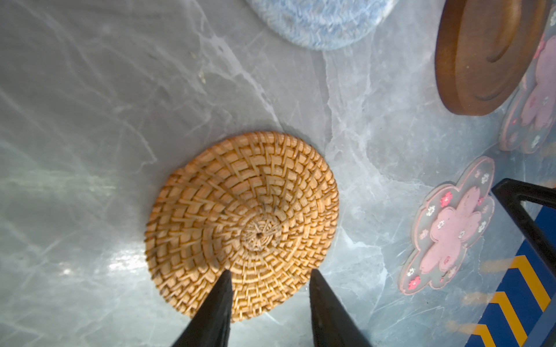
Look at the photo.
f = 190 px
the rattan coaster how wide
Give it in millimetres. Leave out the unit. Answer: 106
